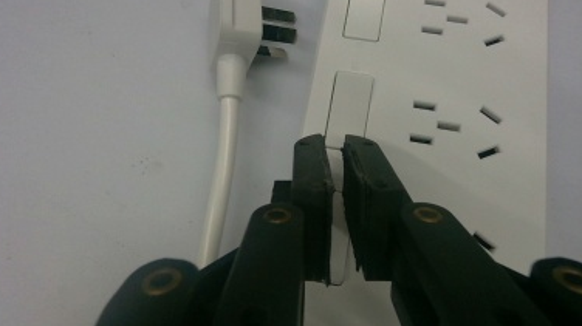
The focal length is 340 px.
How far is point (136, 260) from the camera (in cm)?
13.5
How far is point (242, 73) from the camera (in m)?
0.131
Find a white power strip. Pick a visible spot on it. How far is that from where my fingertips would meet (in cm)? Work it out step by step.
Where the fingertips would meet: pixel (331, 162), depth ≈ 11.2 cm
White power strip: pixel (429, 85), depth ≈ 12.1 cm
Ahead = object depth − fingertip depth = 12.1 − 11.2 = 0.9 cm
Right of the fingertips ≈ 3.6 cm
Down from the fingertips ≈ -2.7 cm
Total distance = √(ahead² + right² + down²) = √(0.9² + 3.6² + (-2.7)²) = 4.6 cm
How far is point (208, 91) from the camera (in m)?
0.153
